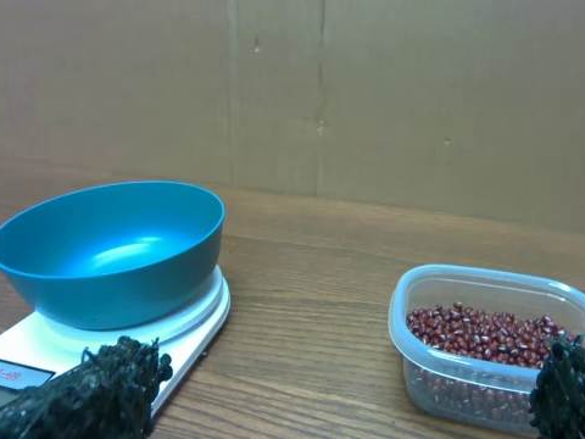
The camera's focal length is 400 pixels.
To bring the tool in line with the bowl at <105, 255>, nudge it left.
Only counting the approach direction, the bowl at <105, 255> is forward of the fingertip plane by 0.252 metres.
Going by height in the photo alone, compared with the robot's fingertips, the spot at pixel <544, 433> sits lower.
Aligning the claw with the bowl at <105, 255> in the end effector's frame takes 0.237 metres to the left and 0.117 metres down.
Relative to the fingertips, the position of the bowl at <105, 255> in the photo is higher.
